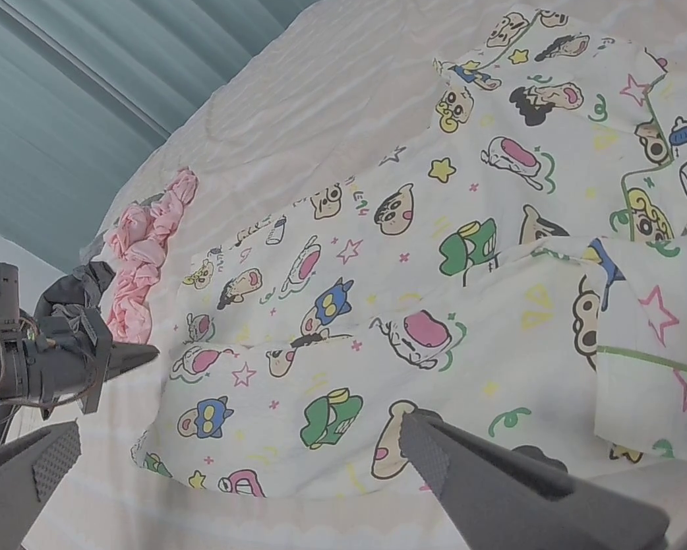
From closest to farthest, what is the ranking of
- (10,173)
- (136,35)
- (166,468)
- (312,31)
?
1. (166,468)
2. (312,31)
3. (136,35)
4. (10,173)

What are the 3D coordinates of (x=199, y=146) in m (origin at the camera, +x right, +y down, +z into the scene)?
(-0.380, -0.358, 0.839)

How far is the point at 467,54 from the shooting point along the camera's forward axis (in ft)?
1.145

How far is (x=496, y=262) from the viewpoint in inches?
8.13

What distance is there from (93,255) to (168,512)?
687 mm

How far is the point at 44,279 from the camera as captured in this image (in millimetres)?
1921

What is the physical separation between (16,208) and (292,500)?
2.567m

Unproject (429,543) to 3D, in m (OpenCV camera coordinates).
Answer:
(0.056, 0.142, 0.163)

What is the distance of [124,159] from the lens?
1.493m

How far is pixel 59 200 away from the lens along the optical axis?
5.210 ft

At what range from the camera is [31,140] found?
125.5 cm

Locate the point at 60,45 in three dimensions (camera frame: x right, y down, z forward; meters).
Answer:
(-1.196, -1.065, 0.980)

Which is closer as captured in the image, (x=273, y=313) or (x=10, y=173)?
(x=273, y=313)

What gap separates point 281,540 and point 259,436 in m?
0.077

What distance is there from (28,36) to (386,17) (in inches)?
64.17

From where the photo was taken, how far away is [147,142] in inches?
57.17

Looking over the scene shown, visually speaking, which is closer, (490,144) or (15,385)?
(15,385)

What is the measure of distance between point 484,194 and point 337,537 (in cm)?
24.9

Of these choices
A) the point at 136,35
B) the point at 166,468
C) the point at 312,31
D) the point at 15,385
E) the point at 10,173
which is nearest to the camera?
the point at 15,385

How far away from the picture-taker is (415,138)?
313 millimetres

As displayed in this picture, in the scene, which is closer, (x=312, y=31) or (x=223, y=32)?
(x=312, y=31)

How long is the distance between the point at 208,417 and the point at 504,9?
55.6 cm

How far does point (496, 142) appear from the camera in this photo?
25.7 centimetres
